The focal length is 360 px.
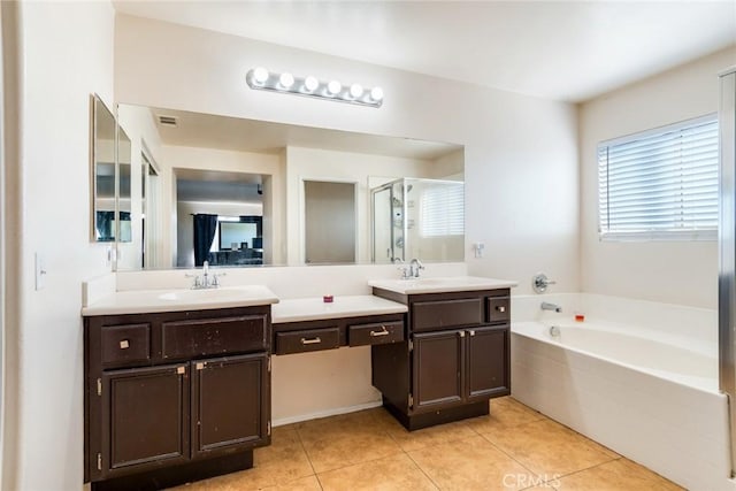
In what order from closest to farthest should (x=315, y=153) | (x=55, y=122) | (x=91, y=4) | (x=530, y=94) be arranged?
(x=55, y=122) → (x=91, y=4) → (x=315, y=153) → (x=530, y=94)

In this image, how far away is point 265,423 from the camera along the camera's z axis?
178cm

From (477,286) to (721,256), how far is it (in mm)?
1140

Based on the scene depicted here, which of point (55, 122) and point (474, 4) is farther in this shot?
point (474, 4)

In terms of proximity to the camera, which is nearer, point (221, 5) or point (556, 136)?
point (221, 5)

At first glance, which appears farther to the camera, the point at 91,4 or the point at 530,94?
the point at 530,94

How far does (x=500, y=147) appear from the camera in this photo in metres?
3.03

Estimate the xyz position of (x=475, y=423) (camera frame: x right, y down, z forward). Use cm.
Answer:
(71, 118, 238)

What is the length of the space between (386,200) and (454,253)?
707 mm

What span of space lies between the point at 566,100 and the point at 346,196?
7.54ft

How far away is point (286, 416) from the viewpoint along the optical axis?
2359 mm

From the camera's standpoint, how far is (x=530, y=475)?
183 centimetres

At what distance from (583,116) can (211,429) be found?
12.4ft

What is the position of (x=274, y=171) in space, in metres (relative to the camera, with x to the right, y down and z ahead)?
(-0.62, -0.49, 2.38)

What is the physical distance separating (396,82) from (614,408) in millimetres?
2523

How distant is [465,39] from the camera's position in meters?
2.28

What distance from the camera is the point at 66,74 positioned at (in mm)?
1325

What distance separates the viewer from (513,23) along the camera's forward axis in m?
2.11

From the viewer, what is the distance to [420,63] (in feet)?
8.47

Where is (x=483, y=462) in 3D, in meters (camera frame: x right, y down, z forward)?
(0.62, 1.17, 1.94)

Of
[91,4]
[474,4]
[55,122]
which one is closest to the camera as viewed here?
[55,122]

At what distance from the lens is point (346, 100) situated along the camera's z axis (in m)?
2.48

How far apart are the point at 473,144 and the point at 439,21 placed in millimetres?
1058
